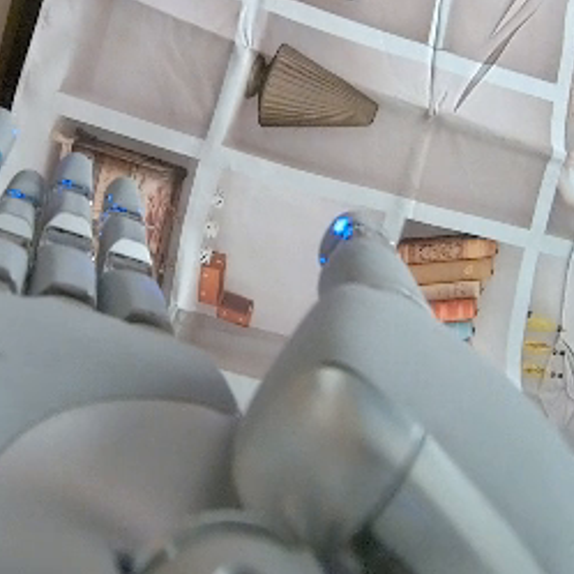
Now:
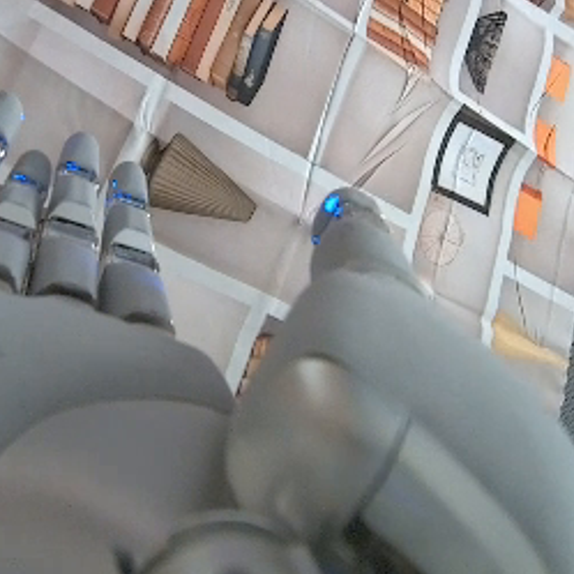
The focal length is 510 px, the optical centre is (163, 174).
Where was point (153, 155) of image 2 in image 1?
[261, 71]
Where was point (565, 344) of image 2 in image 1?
out of view
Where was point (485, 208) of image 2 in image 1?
out of view
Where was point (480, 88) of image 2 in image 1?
out of view
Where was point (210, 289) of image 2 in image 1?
[340, 201]
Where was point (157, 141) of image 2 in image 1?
[262, 56]
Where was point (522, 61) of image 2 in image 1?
out of view
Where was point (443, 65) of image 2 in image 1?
out of view
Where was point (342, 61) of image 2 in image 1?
out of view
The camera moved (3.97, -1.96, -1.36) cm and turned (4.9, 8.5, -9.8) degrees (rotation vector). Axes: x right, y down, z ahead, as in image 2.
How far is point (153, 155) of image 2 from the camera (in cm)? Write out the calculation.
Same point in image 1: (261, 71)
Lens distortion: small, but non-square pixels can throw off triangulation
Depth by eye ≈ 52.4 cm
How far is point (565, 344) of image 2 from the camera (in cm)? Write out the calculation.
Same point in image 1: out of view, so can't triangulate
Depth by eye ≈ 68.2 cm
